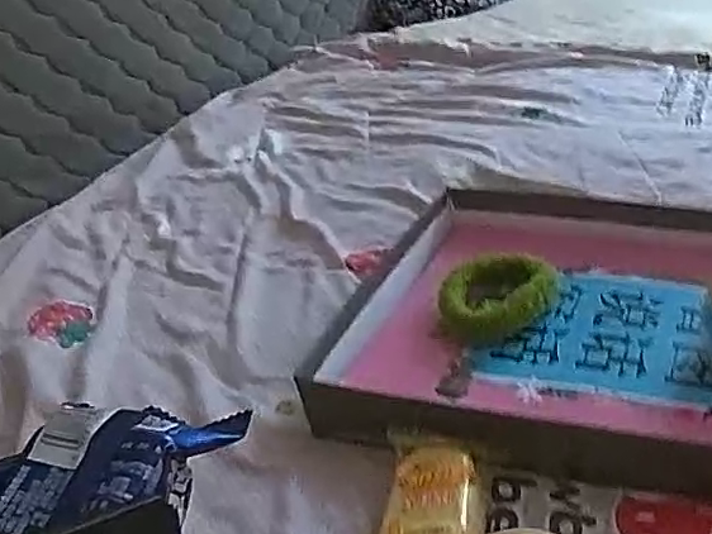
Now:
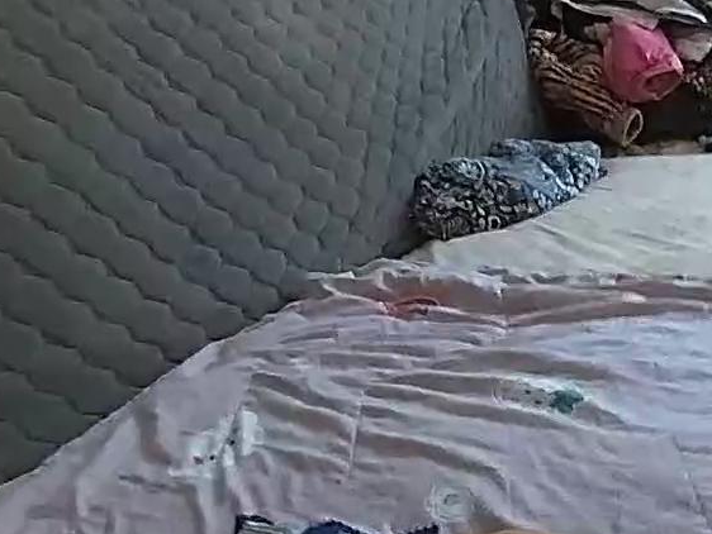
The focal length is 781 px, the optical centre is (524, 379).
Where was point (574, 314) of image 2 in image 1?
[531, 64]
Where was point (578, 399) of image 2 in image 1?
[543, 111]
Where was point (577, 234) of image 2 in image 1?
[523, 20]
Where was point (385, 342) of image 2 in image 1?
[378, 83]
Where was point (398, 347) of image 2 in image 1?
[390, 85]
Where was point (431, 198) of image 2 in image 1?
out of view
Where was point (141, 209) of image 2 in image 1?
out of view
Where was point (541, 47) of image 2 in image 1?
out of view
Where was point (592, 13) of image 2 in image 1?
out of view
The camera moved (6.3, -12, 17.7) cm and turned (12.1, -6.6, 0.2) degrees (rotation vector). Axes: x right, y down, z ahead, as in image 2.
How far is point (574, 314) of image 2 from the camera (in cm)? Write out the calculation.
In image 1: (531, 64)
Lens distortion: too large to triangulate
Depth: about 74.2 cm
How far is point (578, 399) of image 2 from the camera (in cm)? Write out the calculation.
In image 1: (543, 111)
Lens distortion: too large to triangulate
Depth: about 59.2 cm
